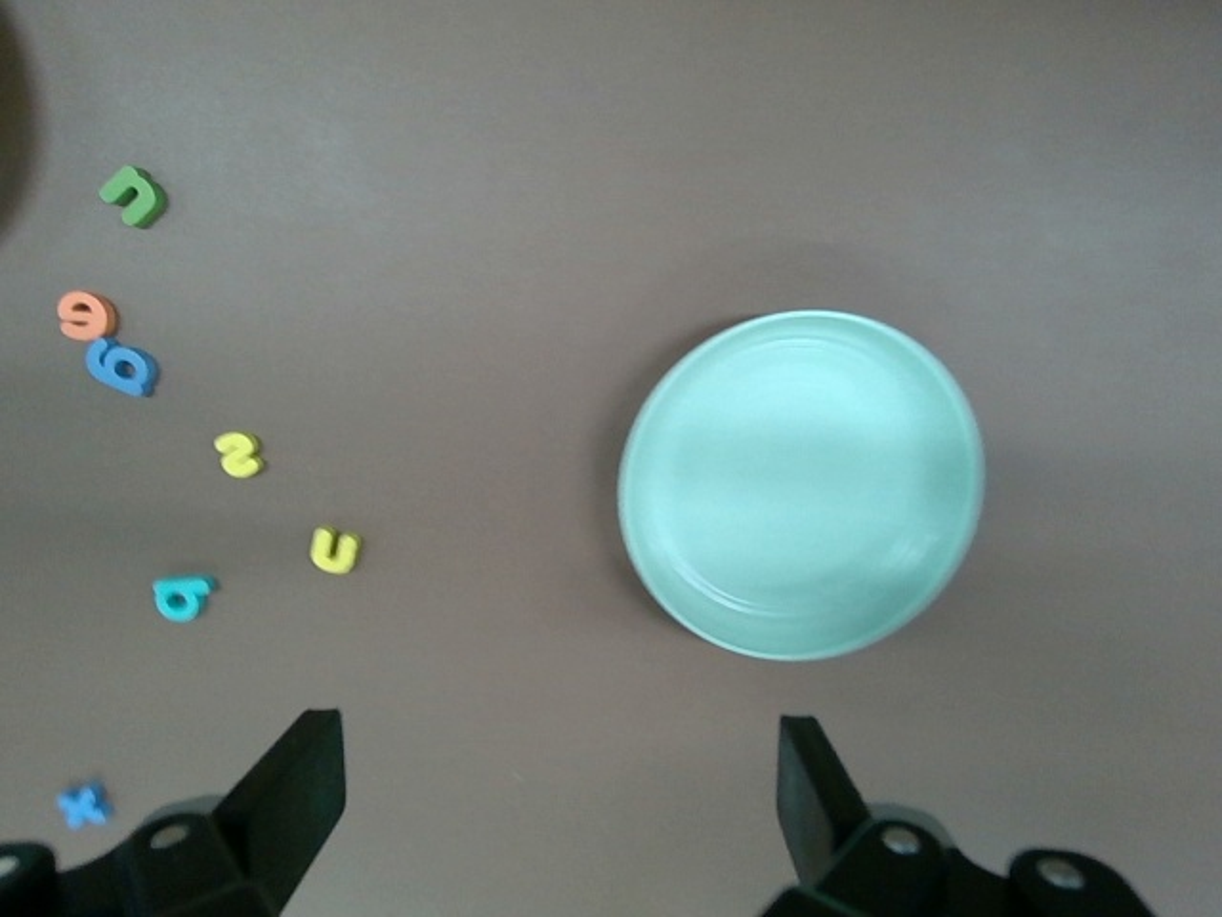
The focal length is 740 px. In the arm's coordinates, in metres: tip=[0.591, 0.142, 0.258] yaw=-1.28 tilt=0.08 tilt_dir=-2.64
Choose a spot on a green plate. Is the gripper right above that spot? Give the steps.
Green plate: pixel (802, 488)
Going straight down, the gripper lands at: (584, 477)
Gap right in the image ≈ 0.125 m
Gap up in the image ≈ -0.007 m
Image right, in the arm's axes = (cos(yaw), sin(yaw)) = (cos(-1.28), sin(-1.28)) = (0.287, -0.958)
Image up, in the arm's axes = (-sin(yaw), cos(yaw)) = (0.958, 0.287)
Move = gap right × image right + gap up × image up = 0.125 × (0.287, -0.958) + (-0.007) × (0.958, 0.287) = (0.029, -0.122) m
New position = tip + move = (0.591, 0.142) + (0.029, -0.122) = (0.620, 0.020) m
Length of the move = √(0.029² + (-0.122)²) = 0.125 m
Lined up (within 0.02 m)? 0.125 ≥ 0.02, so no
